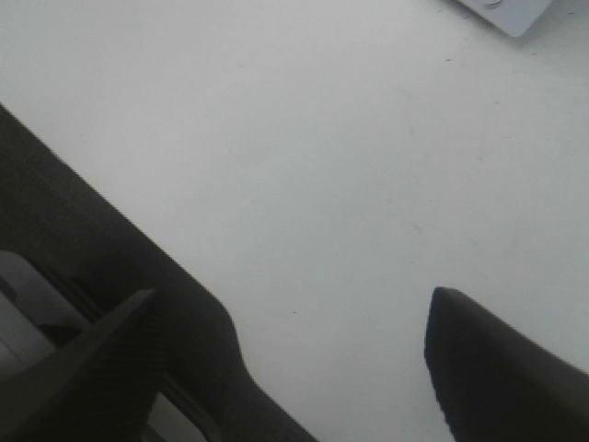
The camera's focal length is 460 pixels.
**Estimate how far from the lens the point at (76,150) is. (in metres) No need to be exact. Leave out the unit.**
0.36

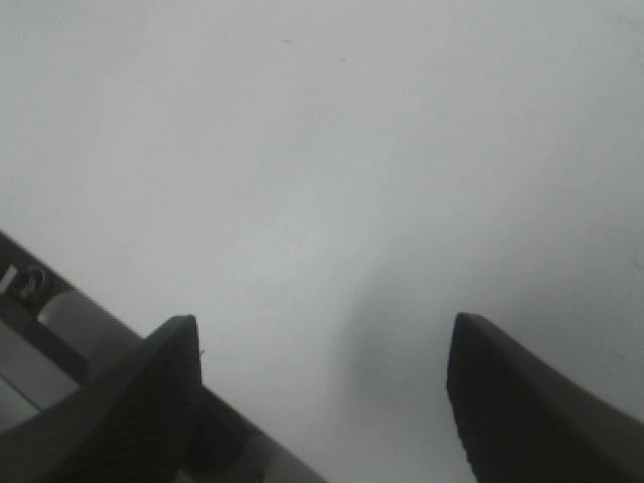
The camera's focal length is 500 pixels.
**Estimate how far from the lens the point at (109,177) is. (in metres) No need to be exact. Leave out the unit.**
0.24

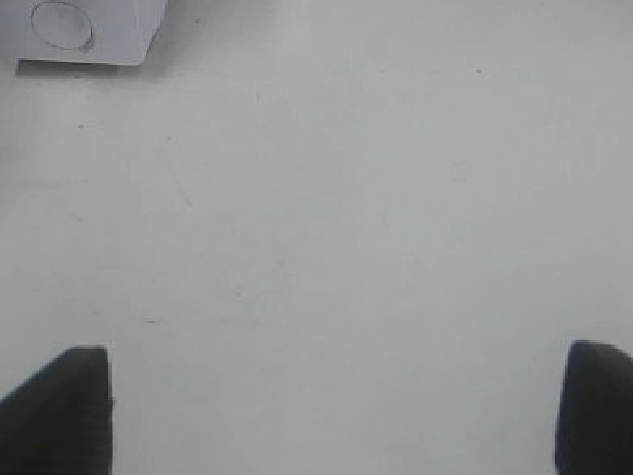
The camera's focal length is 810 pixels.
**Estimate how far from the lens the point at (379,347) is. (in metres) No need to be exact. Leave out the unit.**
0.41

